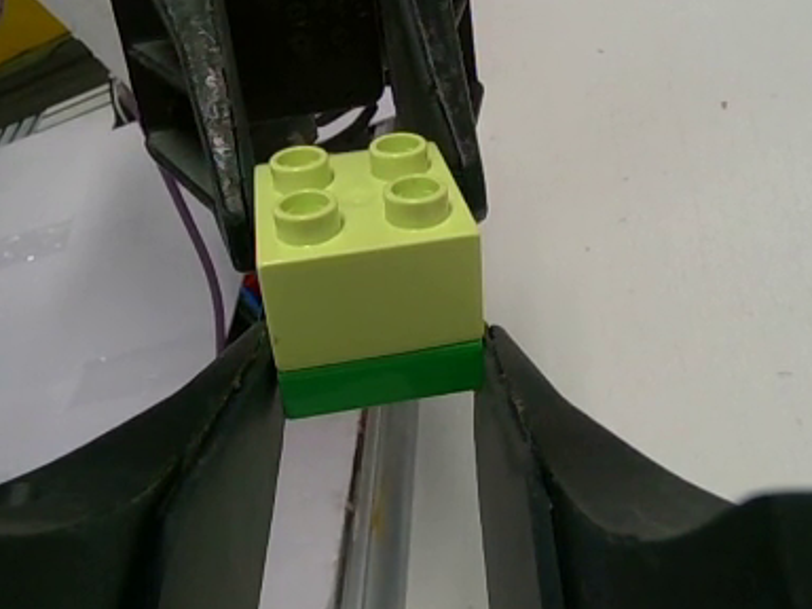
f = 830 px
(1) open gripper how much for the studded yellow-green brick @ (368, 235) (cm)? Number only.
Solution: 3.1
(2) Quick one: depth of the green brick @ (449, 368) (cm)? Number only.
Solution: 12.7
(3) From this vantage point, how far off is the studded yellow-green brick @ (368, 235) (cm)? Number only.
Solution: 11.8
